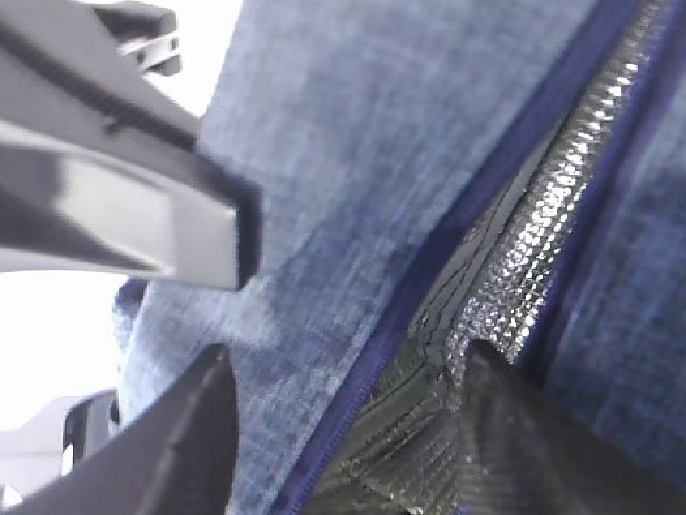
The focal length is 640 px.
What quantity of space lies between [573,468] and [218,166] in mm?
78

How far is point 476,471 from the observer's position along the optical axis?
0.336ft

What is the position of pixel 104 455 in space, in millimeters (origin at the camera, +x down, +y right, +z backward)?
(25, -30, -81)

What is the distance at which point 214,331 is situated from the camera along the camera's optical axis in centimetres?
13.0

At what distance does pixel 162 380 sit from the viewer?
0.15m

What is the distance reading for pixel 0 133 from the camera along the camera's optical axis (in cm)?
11.3

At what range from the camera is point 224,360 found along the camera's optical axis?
107 mm

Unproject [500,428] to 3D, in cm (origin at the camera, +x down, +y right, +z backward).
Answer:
(2.4, 2.2, -9.1)

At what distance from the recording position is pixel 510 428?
3.46 inches

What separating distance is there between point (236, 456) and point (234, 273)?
34mm

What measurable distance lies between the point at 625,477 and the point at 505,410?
1.9cm

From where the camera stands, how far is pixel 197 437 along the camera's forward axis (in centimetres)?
9.1

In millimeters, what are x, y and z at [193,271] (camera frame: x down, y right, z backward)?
(3, -28, -120)

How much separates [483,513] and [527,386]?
0.02 m

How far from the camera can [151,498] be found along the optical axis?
0.235ft

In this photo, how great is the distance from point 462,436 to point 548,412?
22mm

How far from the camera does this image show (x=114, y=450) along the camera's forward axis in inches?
3.21
